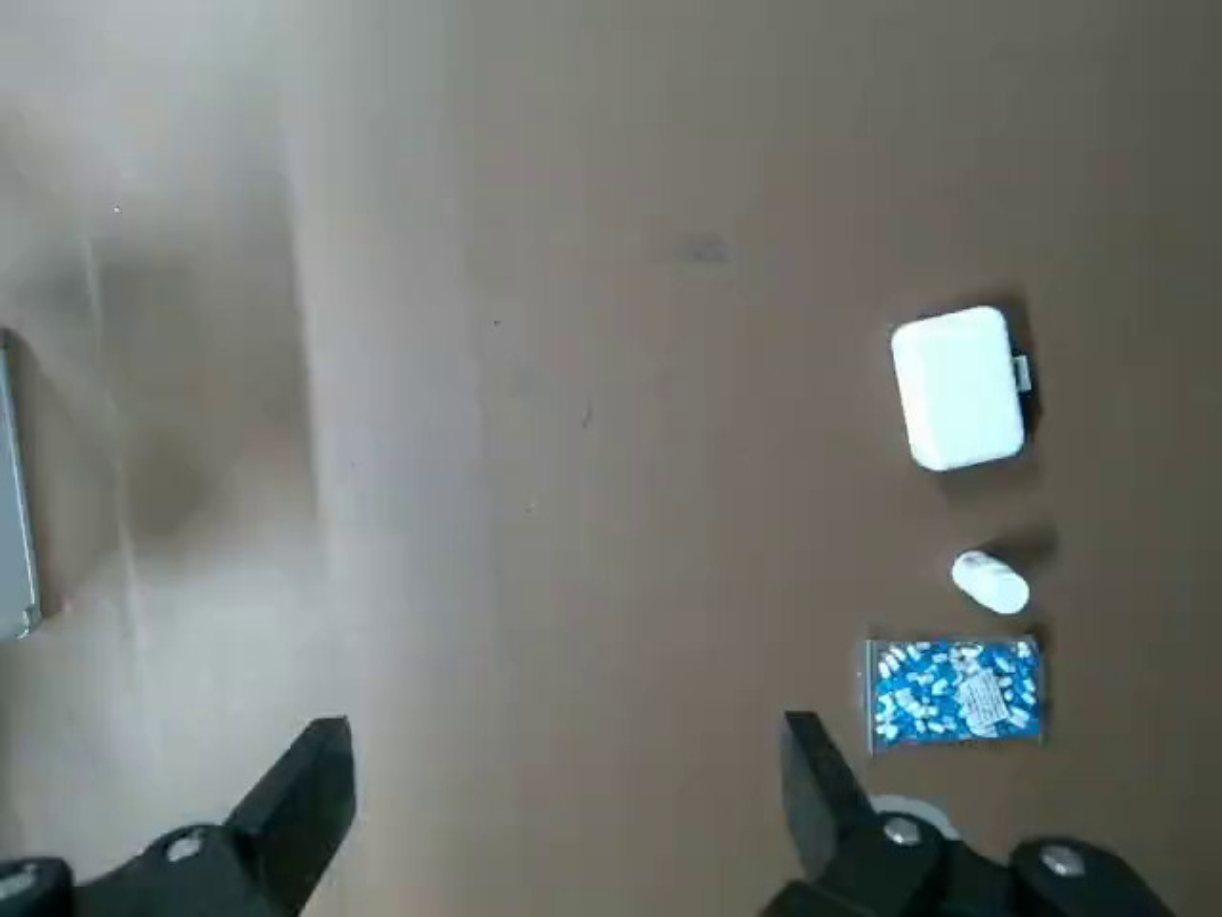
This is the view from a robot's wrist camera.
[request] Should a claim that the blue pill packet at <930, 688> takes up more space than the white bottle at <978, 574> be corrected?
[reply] No
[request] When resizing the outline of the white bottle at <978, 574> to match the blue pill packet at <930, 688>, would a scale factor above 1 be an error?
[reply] No
